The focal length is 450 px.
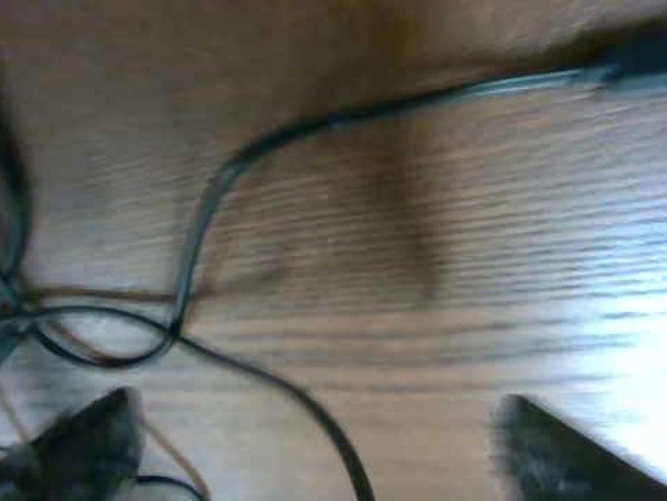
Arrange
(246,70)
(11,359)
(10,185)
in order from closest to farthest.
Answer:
(246,70), (10,185), (11,359)

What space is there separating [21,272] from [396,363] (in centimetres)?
12.3

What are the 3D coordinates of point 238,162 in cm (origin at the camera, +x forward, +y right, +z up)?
(11.2, -2.4, 2.2)

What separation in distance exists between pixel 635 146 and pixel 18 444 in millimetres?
246

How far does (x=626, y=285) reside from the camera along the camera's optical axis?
107 millimetres

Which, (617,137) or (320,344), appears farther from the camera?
(320,344)

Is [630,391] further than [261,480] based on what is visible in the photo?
No

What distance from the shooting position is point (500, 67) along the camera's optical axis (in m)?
0.091

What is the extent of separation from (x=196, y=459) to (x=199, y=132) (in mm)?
126

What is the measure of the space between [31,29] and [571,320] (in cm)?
15.1

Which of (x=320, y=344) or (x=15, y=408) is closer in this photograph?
(x=320, y=344)

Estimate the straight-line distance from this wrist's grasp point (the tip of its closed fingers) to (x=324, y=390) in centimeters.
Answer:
4.7

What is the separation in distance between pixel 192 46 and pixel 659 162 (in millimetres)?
103

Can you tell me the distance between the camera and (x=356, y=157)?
10.5 centimetres

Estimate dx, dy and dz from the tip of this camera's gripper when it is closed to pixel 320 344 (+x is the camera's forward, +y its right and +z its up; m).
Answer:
(0.038, -0.002, 0.007)

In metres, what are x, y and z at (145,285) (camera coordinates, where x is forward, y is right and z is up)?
(0.136, -0.057, -0.011)

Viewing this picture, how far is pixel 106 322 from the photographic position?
0.146m

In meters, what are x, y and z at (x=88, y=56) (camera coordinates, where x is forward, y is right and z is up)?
(0.107, -0.059, 0.047)

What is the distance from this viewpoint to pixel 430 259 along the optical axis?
11.3 cm

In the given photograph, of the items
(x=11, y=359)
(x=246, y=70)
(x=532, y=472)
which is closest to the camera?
(x=532, y=472)

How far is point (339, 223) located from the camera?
0.114m

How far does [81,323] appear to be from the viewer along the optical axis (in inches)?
5.88

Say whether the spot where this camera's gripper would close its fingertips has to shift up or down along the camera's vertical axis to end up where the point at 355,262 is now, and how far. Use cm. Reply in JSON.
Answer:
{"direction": "up", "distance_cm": 3.2}

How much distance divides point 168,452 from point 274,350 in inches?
2.93

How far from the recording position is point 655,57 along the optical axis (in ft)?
0.277

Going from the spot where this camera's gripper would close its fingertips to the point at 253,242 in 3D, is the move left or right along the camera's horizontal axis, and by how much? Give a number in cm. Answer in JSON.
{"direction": "left", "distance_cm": 1.9}

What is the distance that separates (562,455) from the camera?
7.0 centimetres
